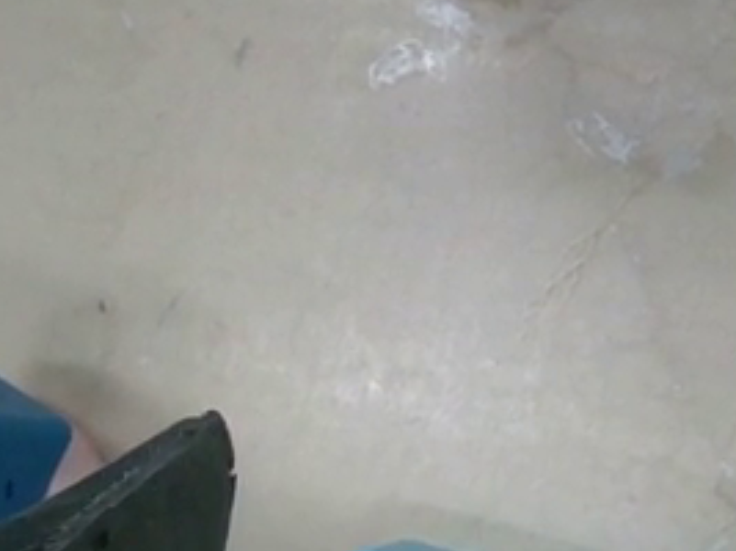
The surface at 654,59 is at a depth of 36.7 cm.
The surface at 712,61 is at a depth of 35.8 cm.
The surface at 45,420 is at a depth of 39.9 cm.
